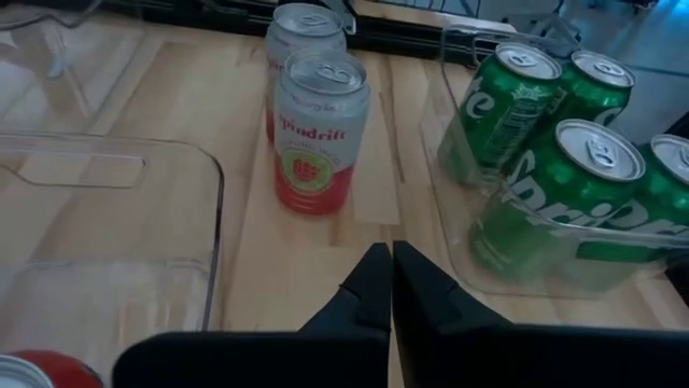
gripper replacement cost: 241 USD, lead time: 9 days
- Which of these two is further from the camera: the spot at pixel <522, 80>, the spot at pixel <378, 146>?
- The spot at pixel <378, 146>, it's more distant.
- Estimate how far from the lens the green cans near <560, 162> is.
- 20.9 centimeters or so.
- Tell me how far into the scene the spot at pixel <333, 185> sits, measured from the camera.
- I'd say 27.3 centimeters.
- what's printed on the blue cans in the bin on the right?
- Those cans are green, not blue, and they say Sprite.
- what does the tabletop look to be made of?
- It looks like light-coloured wood.
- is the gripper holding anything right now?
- No, the black gripper looks empty and isn't holding anything.
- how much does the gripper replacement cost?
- The gripper replacement costs 241 USD.
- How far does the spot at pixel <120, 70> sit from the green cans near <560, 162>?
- Close to 43.9 centimeters.
